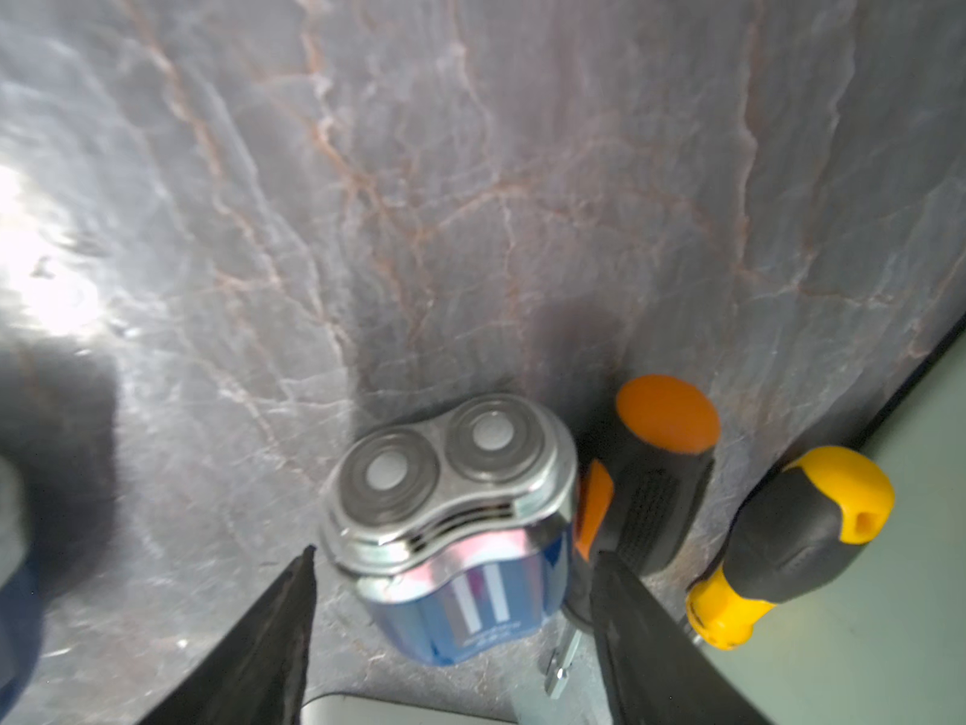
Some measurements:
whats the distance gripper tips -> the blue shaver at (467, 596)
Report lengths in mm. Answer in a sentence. Distance is 11 millimeters.
